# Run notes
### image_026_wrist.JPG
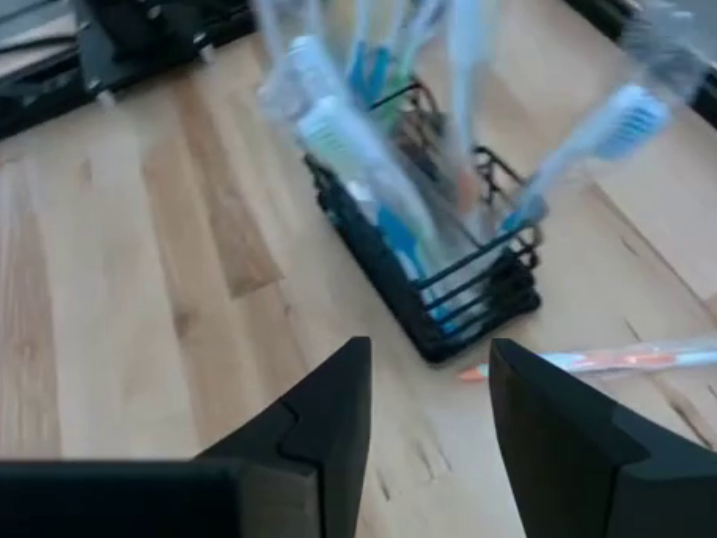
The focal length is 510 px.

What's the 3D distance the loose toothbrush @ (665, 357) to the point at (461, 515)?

14.3 cm.

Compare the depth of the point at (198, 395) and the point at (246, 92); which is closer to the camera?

The point at (198, 395).

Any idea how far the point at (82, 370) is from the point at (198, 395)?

9.3 cm.

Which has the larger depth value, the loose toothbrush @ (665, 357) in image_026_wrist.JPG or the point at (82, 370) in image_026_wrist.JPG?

The point at (82, 370) in image_026_wrist.JPG.

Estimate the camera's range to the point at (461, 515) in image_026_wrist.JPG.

26.1 cm.

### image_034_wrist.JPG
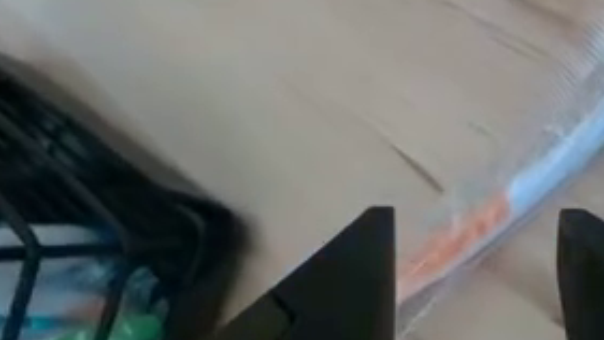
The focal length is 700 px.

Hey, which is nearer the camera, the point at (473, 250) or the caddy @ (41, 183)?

The point at (473, 250).

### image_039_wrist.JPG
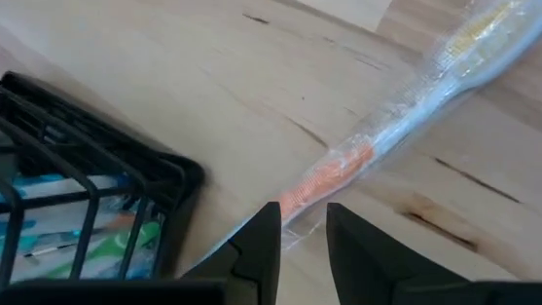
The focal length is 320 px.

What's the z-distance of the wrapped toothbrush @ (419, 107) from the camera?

11.3 cm.

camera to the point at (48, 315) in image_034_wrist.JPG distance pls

17.3 cm.

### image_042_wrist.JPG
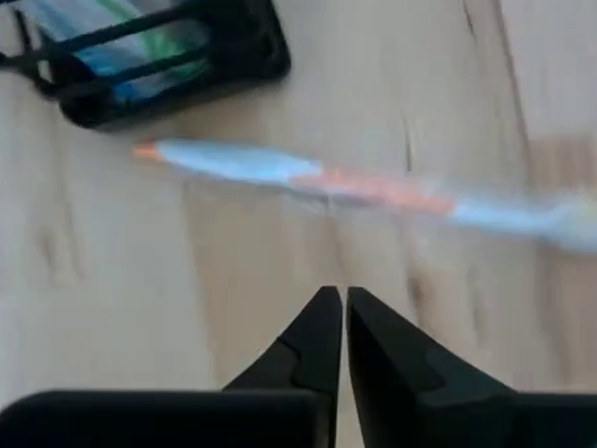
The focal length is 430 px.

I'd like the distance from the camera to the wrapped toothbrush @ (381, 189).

15.8 cm.

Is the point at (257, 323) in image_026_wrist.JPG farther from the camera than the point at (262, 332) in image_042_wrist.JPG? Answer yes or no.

Yes.

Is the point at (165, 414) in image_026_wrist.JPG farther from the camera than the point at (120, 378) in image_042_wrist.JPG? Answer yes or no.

Yes.

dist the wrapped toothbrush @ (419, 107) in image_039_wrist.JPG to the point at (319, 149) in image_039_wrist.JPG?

4.0 cm.

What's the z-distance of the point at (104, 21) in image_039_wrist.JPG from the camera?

18.4 cm.

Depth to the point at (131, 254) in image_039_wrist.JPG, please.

13.5 cm.

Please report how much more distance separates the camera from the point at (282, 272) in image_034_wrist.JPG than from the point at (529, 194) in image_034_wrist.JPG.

4.8 cm.

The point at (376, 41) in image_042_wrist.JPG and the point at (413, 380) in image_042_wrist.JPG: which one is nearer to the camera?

The point at (413, 380) in image_042_wrist.JPG.

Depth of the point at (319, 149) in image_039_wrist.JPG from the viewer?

13.0 cm.

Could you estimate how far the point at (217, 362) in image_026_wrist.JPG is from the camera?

33.7 cm.

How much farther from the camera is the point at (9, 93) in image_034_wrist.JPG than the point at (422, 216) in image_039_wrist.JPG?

13.4 cm.

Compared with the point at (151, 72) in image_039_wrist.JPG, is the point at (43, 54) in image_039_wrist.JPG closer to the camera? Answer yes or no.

No.

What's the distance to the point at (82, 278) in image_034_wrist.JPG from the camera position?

17.6 cm.

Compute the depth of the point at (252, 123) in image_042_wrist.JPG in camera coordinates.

16.1 cm.

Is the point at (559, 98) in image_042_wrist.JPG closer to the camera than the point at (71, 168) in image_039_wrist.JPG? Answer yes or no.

No.

